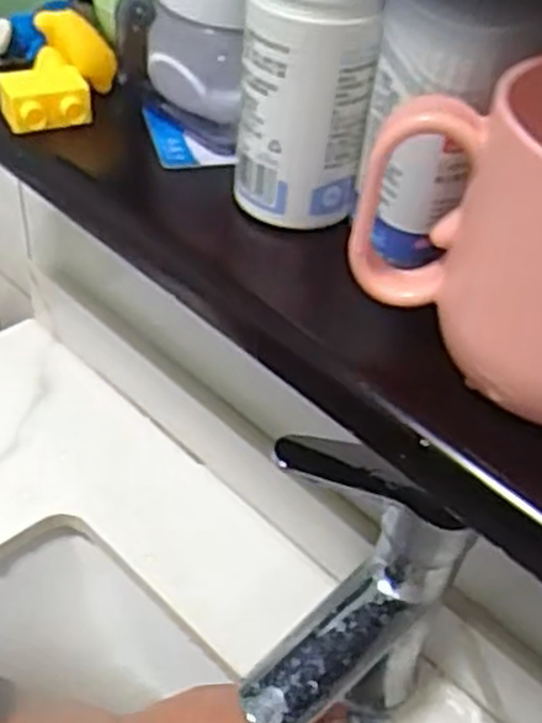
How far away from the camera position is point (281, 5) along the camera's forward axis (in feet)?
0.90

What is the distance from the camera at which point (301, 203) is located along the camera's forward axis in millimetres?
312

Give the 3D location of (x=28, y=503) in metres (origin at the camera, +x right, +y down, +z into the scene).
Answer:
(-0.162, 0.096, 0.559)

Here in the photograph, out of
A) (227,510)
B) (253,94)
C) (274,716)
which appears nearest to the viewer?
(253,94)

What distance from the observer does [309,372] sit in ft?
0.93

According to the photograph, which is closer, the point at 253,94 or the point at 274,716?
the point at 253,94

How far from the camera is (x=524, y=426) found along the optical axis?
25.1cm

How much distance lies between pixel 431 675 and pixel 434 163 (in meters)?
0.33

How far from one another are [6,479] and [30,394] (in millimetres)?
87

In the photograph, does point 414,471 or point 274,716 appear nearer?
point 414,471

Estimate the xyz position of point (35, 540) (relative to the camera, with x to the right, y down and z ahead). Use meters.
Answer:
(-0.160, 0.122, 0.561)

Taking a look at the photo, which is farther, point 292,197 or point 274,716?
point 274,716

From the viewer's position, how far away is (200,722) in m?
0.39

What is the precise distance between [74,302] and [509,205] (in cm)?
47.9

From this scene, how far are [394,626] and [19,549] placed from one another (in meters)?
0.27

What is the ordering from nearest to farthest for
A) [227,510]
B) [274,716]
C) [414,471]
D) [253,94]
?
[414,471], [253,94], [274,716], [227,510]

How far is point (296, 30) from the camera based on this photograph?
274 millimetres

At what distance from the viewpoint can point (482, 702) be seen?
1.557ft

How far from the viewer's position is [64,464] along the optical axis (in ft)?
1.93

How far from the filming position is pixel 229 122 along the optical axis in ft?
1.16

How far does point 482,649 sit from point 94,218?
1.015 ft

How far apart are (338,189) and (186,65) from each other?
0.284 ft

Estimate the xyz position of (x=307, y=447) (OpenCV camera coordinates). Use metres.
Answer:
(0.017, 0.041, 0.392)
